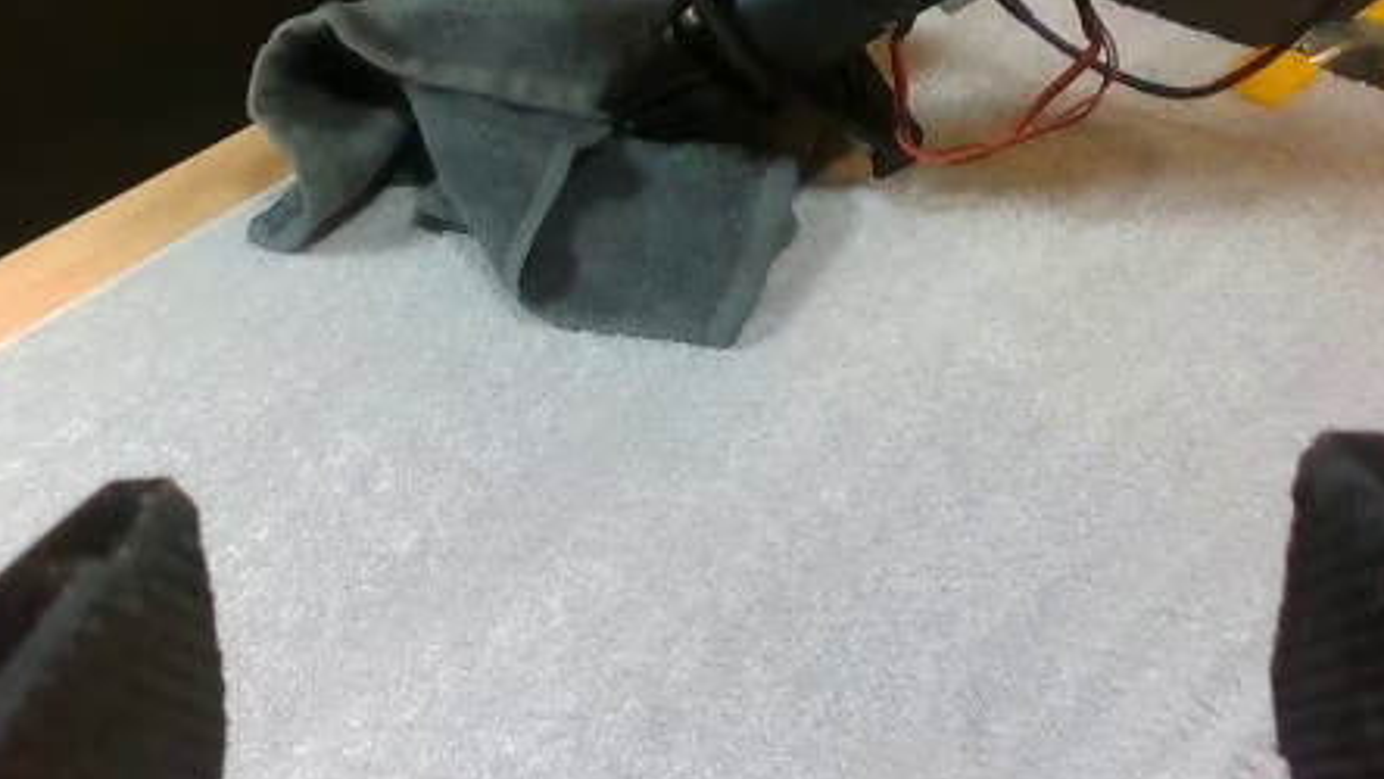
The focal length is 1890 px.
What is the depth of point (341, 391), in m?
0.661
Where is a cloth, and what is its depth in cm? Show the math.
Pixel: (475, 91)
Edge pixels: (249, 100), (799, 170)
Apparent span = √((799 - 249)² + (170 - 100)²) = 554 px
Physical span ≈ 21.2 cm
Distance = focal length · physical span / apparent span = 1890 · 21.2 / 554 = 72.3 cm
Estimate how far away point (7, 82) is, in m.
1.283
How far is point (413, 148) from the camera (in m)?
0.760
